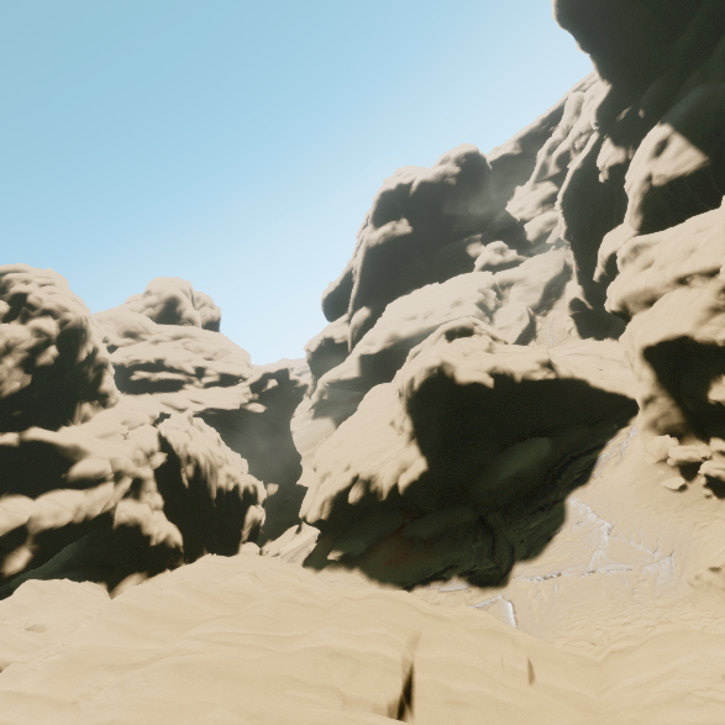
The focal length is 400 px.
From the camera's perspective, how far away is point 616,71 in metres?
40.3

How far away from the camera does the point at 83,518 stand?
93.0 feet

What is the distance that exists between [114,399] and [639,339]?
43.4 meters

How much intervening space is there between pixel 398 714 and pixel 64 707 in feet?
21.7

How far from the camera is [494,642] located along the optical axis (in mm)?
9256

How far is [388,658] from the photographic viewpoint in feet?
26.5

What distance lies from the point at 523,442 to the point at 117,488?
31150 millimetres

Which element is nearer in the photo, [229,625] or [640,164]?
[229,625]

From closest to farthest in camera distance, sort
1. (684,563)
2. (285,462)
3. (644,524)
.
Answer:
1. (684,563)
2. (644,524)
3. (285,462)

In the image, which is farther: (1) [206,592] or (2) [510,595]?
(2) [510,595]

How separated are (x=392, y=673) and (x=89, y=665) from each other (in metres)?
6.65

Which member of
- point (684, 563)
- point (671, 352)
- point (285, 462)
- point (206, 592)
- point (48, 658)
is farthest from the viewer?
point (285, 462)

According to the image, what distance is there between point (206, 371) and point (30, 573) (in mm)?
34141

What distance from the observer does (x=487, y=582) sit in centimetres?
2162

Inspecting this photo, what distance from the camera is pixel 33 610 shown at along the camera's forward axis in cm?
2086

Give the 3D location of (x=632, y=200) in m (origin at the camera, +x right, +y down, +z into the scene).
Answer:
(24.61, -14.64, 35.72)

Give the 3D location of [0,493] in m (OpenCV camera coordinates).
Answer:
(-24.97, 9.10, 27.66)

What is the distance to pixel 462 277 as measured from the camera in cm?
7954

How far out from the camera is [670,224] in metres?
34.1

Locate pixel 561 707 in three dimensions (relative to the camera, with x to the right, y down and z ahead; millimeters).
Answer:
(4245, 7355, 8172)

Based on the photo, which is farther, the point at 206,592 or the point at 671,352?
the point at 671,352

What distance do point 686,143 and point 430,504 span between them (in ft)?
112

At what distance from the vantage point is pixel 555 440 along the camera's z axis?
1163 inches
